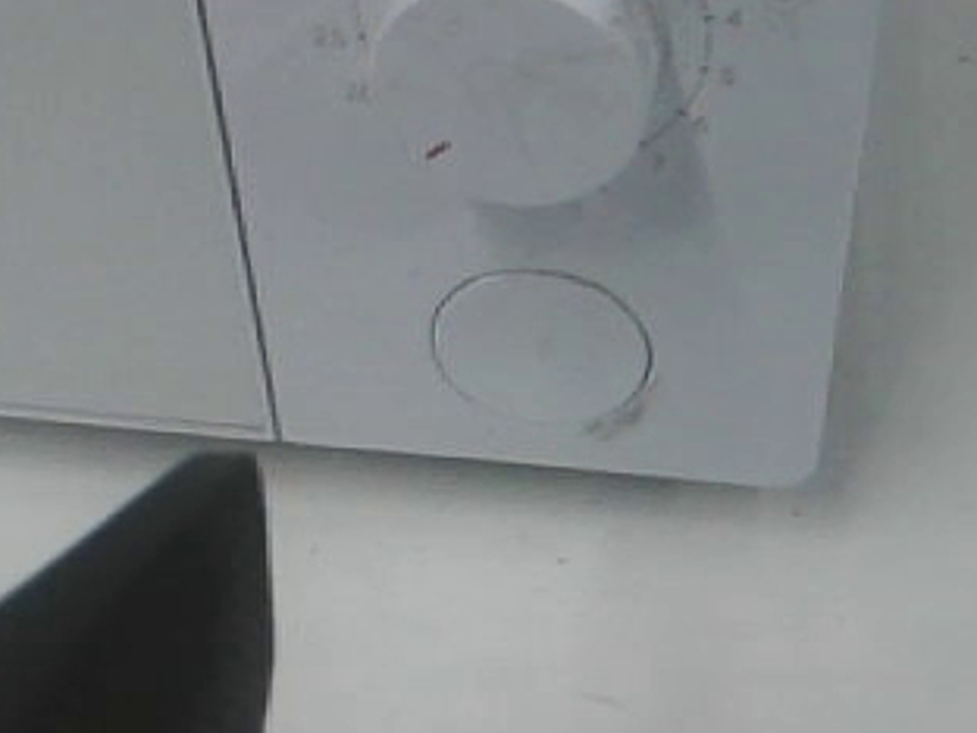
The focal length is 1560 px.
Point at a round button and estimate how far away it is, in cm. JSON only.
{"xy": [543, 349], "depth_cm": 25.4}
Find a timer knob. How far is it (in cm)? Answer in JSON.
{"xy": [515, 42], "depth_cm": 19.7}
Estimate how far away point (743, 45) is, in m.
0.21
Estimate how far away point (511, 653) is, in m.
0.26
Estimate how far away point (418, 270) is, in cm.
24.6
